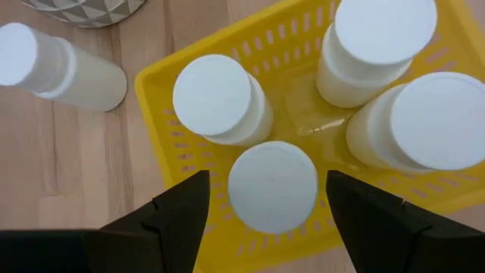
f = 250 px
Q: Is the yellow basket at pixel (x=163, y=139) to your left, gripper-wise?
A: Yes.
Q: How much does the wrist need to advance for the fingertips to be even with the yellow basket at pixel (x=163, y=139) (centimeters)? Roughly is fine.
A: 2
